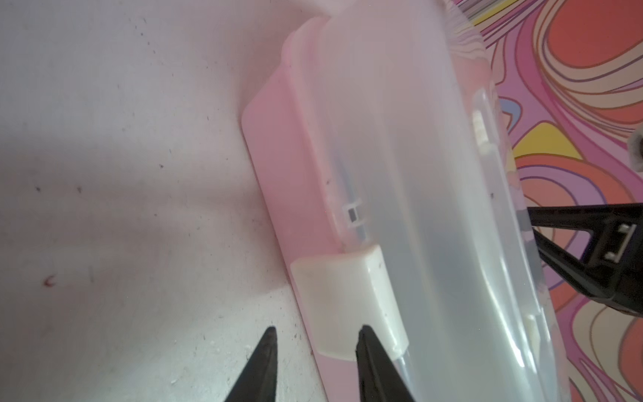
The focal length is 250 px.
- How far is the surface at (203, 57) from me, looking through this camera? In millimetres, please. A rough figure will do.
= 163
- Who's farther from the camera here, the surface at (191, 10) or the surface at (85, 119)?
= surface at (191, 10)
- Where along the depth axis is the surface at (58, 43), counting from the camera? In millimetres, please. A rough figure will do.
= 113
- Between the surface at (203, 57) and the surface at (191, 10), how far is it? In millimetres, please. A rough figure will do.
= 30
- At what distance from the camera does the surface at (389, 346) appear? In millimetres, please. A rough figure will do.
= 109
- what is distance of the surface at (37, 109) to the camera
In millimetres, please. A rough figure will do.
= 105
